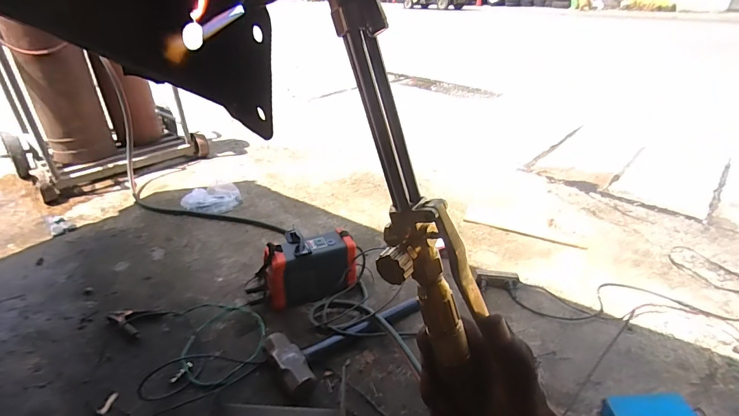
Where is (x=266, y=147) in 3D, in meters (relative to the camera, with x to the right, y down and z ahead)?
(-0.562, -0.327, 2.120)

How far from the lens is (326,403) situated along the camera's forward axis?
828mm

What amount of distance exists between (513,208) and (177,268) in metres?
1.374

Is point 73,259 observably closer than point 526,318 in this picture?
No

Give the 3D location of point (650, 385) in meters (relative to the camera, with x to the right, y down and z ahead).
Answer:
(0.611, 0.385, 0.845)

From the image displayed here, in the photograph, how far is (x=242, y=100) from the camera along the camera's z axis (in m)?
0.411

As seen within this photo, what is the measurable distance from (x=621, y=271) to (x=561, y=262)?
194mm

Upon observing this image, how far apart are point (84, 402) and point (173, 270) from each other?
428 mm

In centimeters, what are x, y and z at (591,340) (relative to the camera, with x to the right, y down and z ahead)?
(57.8, 34.5, 101.3)

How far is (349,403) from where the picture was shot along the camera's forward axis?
31.90 inches

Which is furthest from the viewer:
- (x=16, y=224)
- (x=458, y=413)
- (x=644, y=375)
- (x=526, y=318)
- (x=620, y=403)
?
(x=16, y=224)

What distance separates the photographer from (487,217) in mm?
1688

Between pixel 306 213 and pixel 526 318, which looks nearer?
pixel 526 318

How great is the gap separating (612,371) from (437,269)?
83.2 cm

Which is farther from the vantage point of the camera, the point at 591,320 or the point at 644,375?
the point at 591,320

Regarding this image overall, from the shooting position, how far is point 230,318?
3.309 feet

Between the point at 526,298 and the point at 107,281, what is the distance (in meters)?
1.210

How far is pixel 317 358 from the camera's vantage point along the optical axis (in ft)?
2.940

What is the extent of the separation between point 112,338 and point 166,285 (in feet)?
0.669

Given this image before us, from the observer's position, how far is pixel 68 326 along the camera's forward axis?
39.32 inches

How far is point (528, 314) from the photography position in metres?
1.050

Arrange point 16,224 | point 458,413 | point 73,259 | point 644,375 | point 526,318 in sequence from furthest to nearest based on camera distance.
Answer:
point 16,224, point 73,259, point 526,318, point 644,375, point 458,413

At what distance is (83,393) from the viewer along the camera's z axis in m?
0.844
